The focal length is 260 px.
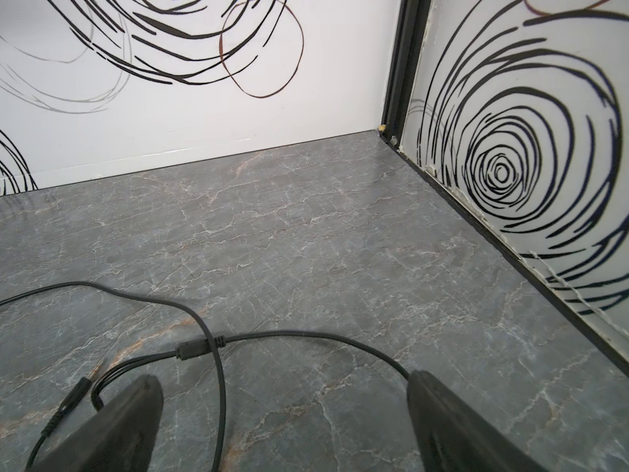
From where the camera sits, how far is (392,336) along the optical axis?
0.21 metres

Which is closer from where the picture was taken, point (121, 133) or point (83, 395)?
point (83, 395)

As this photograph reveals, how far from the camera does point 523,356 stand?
20.1 cm

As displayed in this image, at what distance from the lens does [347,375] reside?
18.8cm

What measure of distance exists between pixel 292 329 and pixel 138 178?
1.084 ft

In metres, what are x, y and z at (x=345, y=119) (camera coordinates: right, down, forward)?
(0.051, -0.190, 0.467)

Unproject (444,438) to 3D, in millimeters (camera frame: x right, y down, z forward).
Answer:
(36, 54, 80)

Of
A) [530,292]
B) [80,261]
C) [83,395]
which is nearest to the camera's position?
[83,395]

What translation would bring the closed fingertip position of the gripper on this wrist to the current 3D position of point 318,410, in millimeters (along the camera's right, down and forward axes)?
(14, 56, 79)

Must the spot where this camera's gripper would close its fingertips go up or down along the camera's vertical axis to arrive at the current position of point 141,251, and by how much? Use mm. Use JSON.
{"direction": "up", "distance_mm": 34}

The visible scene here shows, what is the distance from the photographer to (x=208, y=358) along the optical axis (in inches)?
7.59

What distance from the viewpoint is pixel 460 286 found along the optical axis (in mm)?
240

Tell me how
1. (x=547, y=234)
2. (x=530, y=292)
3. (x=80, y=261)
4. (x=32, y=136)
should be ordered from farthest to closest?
(x=32, y=136) → (x=547, y=234) → (x=80, y=261) → (x=530, y=292)

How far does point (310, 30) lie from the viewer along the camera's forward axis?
1.238 feet

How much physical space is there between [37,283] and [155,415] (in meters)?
0.27

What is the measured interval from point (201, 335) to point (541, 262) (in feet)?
1.11

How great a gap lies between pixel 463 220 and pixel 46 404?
1.283 ft

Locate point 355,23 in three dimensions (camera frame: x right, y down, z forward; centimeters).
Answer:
(5.7, -28.7, 38.7)

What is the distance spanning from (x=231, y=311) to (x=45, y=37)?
0.41m

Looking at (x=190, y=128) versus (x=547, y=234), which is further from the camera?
(x=190, y=128)

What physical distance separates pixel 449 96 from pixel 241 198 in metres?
0.31

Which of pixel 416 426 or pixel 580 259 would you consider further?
pixel 580 259

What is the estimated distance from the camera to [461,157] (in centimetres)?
37.5

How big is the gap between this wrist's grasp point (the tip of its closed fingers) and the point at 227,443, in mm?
103

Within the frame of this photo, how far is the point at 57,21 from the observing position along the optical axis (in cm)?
29.2

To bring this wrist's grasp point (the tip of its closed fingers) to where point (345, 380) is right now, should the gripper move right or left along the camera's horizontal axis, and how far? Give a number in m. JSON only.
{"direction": "right", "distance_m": 0.033}

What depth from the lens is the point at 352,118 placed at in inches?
18.48
